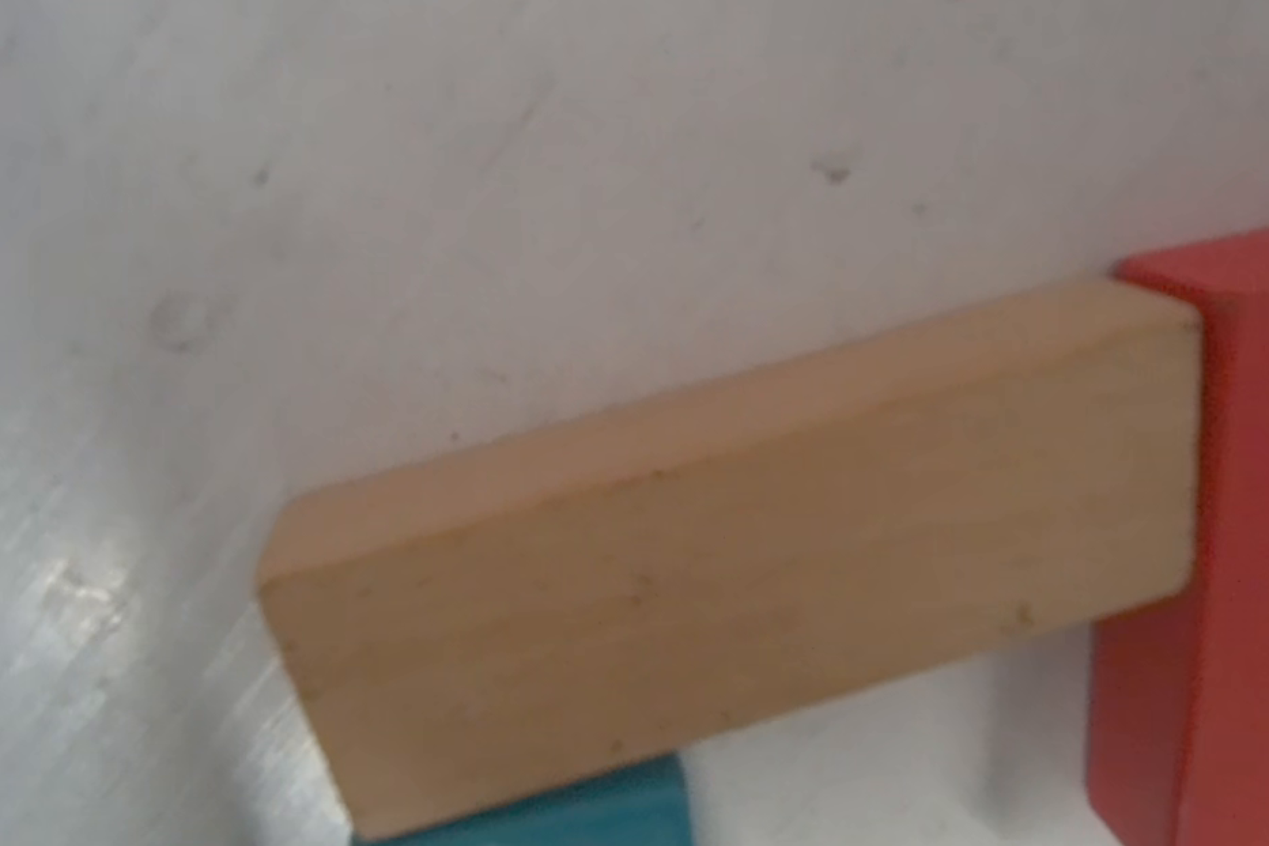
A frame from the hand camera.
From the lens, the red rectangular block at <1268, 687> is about 87mm away.
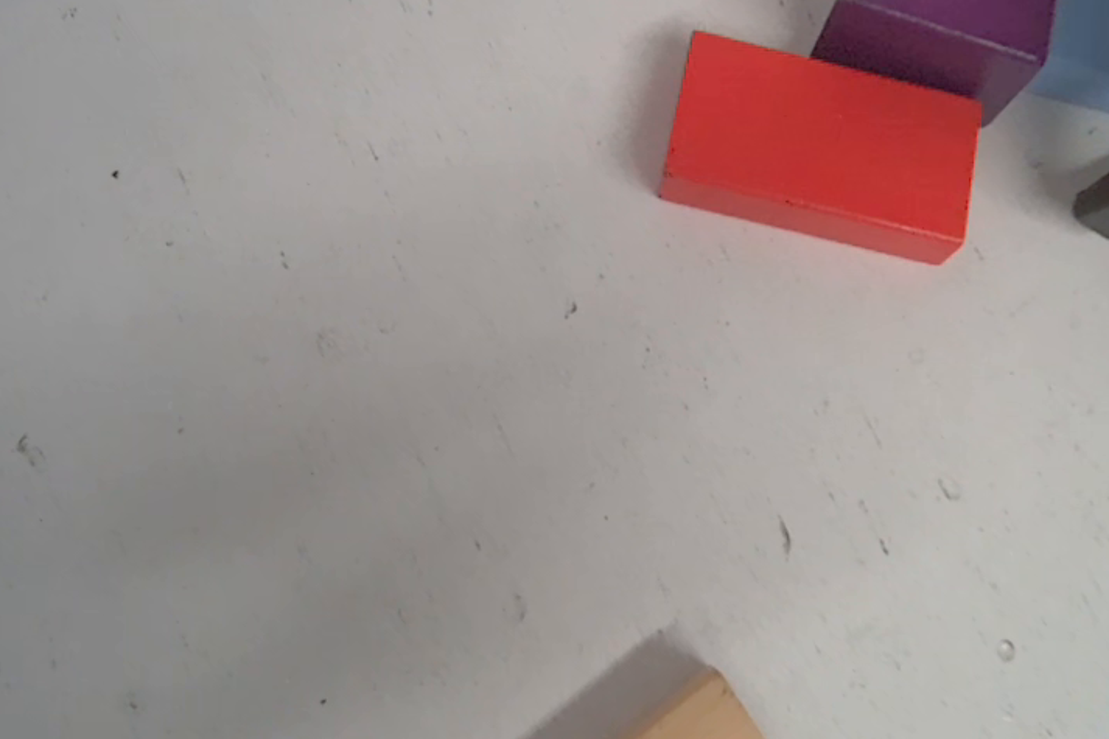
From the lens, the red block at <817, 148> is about 201mm away.
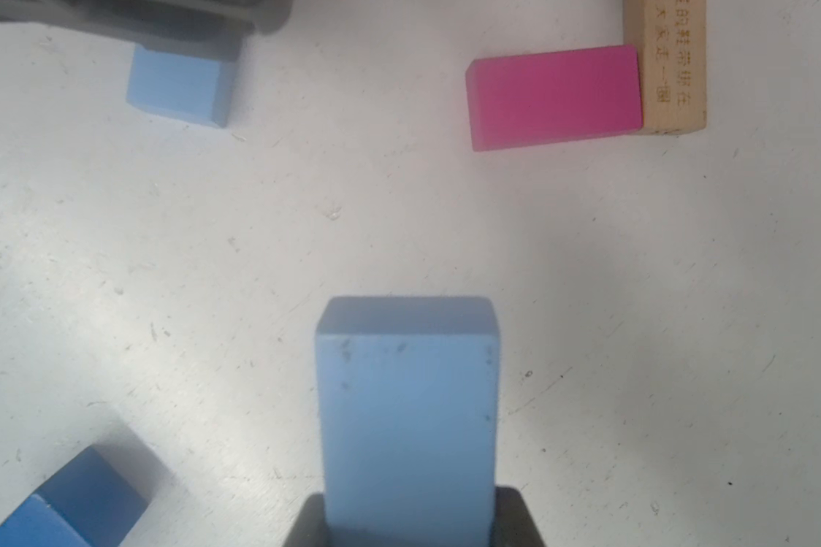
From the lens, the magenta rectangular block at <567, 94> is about 166mm away.
